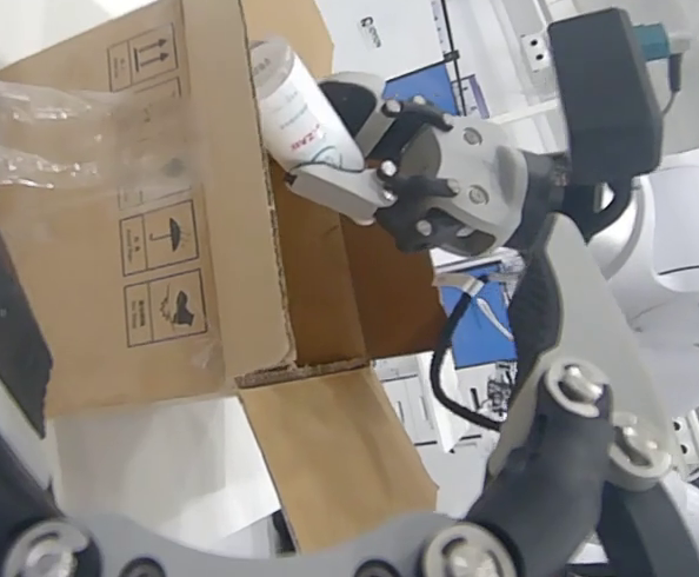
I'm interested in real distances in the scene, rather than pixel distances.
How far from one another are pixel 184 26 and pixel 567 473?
10.72 inches

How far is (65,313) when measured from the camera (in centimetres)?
27.0

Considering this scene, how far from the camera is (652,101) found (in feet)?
0.69

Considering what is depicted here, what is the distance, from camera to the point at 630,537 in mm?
88

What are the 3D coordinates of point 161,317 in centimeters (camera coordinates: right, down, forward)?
(-8.6, 1.4, 25.7)

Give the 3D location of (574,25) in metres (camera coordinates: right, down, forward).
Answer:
(0.092, -0.106, 0.228)

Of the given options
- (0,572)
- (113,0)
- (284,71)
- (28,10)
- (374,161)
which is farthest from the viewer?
(113,0)

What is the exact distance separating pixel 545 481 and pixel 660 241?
294 millimetres

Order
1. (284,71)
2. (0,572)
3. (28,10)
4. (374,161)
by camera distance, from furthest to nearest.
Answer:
(28,10) → (374,161) → (284,71) → (0,572)

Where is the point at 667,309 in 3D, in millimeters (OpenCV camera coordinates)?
(174, 10, 342)

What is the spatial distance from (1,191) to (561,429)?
1.065 feet

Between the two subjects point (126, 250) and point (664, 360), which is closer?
point (126, 250)

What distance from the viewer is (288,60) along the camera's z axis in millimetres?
244

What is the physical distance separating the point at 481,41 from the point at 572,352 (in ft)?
22.50

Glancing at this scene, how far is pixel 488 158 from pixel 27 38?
0.36 metres

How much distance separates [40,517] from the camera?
0.07 m

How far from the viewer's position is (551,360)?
94 millimetres

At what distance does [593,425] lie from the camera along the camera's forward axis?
86mm

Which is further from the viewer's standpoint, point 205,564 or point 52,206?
point 52,206

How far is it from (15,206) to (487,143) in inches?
10.48

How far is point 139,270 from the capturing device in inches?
10.36

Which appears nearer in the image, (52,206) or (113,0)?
(52,206)

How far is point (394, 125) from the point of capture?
0.30m
